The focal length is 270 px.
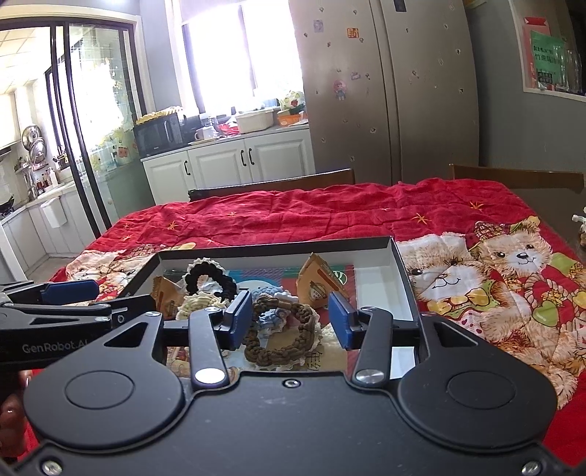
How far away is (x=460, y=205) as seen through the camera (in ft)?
1.332

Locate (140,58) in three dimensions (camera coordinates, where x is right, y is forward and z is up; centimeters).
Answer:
(-133.5, 178.7, 152.6)

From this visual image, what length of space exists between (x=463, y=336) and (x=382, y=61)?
4.456 feet

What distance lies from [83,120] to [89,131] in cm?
11.0

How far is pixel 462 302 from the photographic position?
229mm

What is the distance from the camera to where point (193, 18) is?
1.720 metres

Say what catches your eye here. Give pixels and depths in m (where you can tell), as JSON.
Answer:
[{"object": "brown tie", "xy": [282, 341]}, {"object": "black tie", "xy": [209, 280]}, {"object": "shallow black box", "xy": [278, 249], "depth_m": 0.332}]

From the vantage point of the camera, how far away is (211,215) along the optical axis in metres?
0.543

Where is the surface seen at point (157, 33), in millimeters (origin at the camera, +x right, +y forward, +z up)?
(-1170, 1715, 1723)

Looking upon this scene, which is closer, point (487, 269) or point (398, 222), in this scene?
point (487, 269)

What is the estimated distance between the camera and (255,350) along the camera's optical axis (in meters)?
0.211

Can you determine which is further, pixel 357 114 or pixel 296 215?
pixel 357 114

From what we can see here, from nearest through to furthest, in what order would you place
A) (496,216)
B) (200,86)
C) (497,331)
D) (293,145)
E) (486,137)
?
(497,331), (496,216), (486,137), (293,145), (200,86)

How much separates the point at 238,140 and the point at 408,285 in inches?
66.87

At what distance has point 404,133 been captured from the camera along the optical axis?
1211 millimetres

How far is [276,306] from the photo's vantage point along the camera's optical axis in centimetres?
23.8

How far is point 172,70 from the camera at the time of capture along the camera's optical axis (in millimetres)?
1883

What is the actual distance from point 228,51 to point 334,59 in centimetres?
123.0
